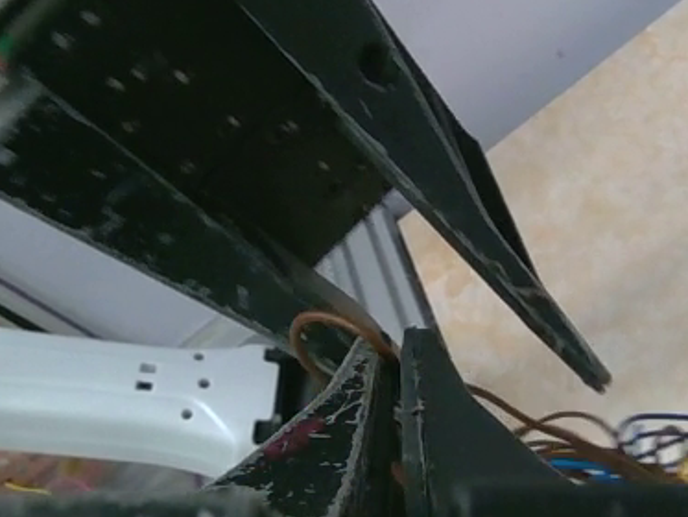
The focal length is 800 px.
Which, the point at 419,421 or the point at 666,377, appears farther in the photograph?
the point at 666,377

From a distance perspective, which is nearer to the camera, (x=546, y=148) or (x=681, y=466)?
(x=681, y=466)

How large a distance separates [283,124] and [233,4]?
0.028 m

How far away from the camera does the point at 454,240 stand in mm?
160

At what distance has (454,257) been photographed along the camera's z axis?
63.2 cm

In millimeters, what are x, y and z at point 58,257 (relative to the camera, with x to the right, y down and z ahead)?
(-248, -2, 726)

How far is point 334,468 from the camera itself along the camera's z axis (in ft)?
0.275

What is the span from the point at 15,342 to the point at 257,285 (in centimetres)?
30.3

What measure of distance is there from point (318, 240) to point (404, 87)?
4.9 centimetres

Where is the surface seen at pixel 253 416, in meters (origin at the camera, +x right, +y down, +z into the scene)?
(-0.045, 0.080, 0.414)

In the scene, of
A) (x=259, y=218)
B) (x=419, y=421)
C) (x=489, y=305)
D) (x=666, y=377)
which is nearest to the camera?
(x=419, y=421)

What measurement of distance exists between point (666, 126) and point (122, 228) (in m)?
0.494

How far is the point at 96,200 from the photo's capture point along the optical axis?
0.152m

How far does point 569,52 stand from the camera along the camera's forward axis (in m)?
0.686

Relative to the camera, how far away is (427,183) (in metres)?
0.156

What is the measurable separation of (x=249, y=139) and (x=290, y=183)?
0.015m

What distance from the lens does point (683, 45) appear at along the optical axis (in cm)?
58.8

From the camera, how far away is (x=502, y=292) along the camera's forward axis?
0.527 feet

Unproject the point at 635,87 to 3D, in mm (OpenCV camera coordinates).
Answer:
(228, -133, 598)

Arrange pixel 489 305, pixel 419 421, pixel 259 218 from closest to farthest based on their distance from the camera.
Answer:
pixel 419 421 → pixel 259 218 → pixel 489 305

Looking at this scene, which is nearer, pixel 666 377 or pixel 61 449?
pixel 61 449

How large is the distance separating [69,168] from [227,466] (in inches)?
11.49

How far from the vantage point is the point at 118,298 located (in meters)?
0.762
